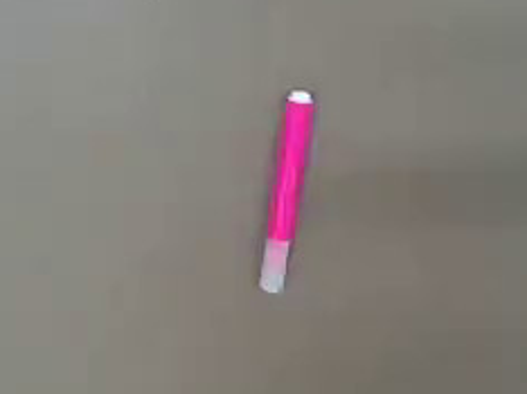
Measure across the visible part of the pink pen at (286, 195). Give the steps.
Physical span ≈ 13.5 cm
Endpoints: (273, 294), (300, 90)
Span in pixels = √((300 − 273)² + (294 − 90)²) = 206 px
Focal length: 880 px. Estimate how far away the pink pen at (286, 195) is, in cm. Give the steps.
Depth = focal length × physical span ÷ span in pixels = 880 × 13.5 ÷ 206 = 57.7 cm
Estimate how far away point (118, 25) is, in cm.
55.0
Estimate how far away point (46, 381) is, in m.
0.59
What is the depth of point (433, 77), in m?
0.56
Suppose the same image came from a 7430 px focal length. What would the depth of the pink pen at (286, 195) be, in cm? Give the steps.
Depth = focal length × physical span ÷ span in pixels = 7430 × 13.5 ÷ 206 = 486.9 cm
